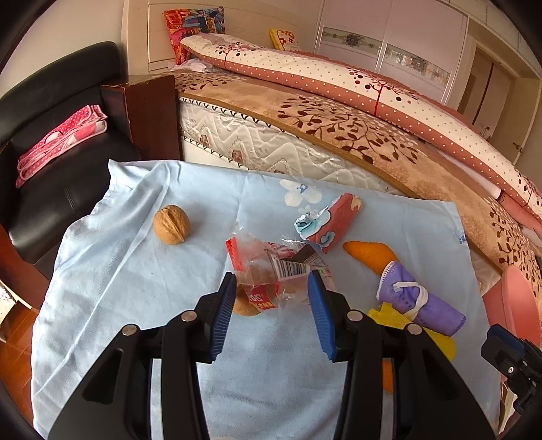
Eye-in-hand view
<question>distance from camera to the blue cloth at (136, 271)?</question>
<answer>around 14.9 cm</answer>
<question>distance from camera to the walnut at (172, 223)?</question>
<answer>around 15.9 cm</answer>
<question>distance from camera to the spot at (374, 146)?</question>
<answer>around 37.8 cm</answer>
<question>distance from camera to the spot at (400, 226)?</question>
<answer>around 23.2 cm</answer>
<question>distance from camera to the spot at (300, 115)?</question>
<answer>around 43.9 cm</answer>
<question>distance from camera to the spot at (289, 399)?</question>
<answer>around 10.4 cm</answer>
